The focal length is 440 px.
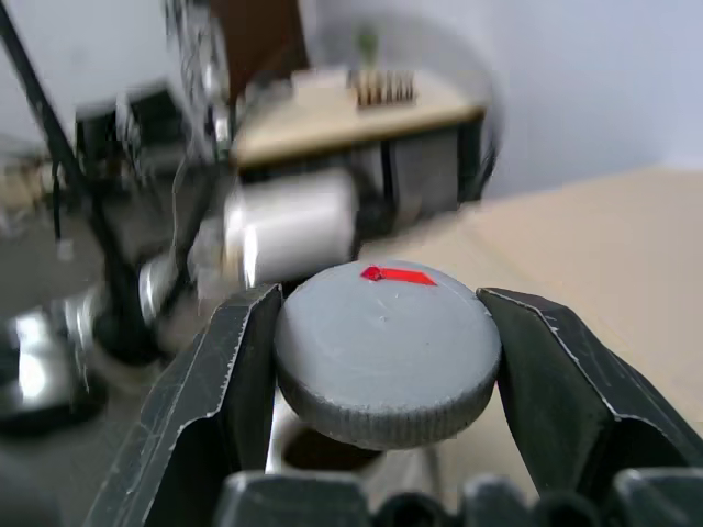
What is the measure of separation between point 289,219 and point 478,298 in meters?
0.069

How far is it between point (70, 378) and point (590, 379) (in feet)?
0.965

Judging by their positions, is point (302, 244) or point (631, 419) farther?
point (302, 244)

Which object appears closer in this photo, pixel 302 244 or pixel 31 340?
pixel 302 244

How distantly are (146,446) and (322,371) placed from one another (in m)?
0.032

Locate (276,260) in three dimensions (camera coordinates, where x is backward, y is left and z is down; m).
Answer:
(-0.145, 0.023, -0.001)

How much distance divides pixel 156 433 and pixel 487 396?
57 millimetres

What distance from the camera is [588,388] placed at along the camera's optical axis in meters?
0.063

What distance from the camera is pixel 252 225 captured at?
5.72 inches

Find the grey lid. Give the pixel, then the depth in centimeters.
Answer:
(386, 346), 8.6 centimeters

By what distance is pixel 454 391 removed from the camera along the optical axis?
7.6 cm

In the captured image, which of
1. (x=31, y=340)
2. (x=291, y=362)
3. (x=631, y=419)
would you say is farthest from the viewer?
(x=31, y=340)

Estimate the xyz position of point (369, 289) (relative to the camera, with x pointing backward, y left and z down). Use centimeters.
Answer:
(-10.1, -0.6, 0.6)

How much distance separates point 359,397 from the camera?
0.246ft

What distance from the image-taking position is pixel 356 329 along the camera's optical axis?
8.9cm

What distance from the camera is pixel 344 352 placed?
3.33 inches

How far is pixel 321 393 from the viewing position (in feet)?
0.251

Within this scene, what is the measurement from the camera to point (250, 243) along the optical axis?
0.144 m
